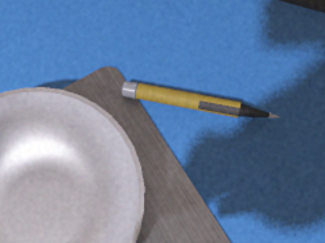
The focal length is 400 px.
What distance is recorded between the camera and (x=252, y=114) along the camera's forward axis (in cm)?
26.6

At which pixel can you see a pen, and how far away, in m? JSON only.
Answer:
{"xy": [192, 100], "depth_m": 0.268}

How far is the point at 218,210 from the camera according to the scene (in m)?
0.252

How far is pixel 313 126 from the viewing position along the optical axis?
27.2 cm

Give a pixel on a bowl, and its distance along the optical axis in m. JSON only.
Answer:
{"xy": [25, 209], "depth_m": 0.248}

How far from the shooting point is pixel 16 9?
317 millimetres

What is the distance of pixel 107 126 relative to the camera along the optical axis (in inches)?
9.36

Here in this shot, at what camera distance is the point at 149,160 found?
0.864 feet

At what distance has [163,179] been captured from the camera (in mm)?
258
